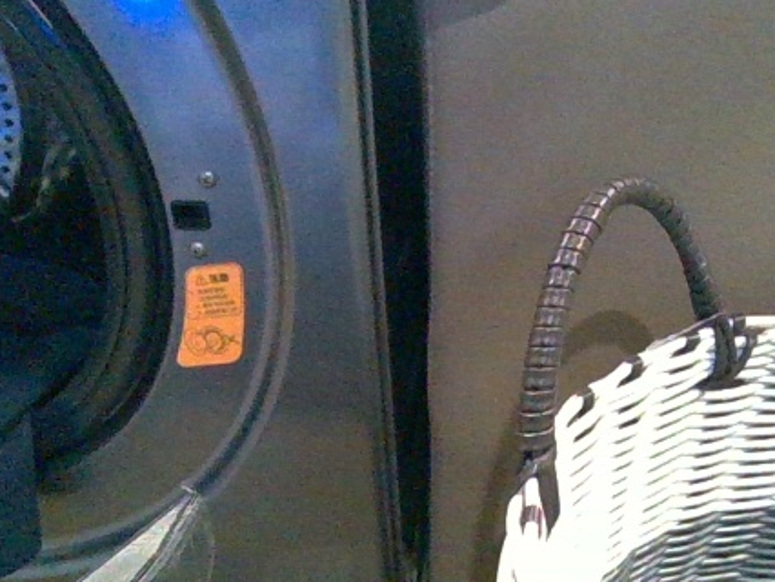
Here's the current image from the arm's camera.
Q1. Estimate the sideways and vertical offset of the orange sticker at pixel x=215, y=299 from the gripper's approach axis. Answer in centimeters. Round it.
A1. left by 12 centimeters; down by 10 centimeters

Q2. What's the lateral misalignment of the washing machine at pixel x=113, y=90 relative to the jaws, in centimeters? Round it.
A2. left by 15 centimeters

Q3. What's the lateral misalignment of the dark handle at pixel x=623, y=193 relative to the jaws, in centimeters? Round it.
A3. right by 6 centimeters

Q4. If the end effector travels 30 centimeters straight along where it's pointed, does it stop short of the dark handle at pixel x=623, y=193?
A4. no

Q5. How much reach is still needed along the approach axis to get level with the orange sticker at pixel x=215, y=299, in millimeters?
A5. approx. 260 millimeters

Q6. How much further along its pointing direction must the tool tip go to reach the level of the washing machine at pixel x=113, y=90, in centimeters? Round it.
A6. approx. 27 centimeters

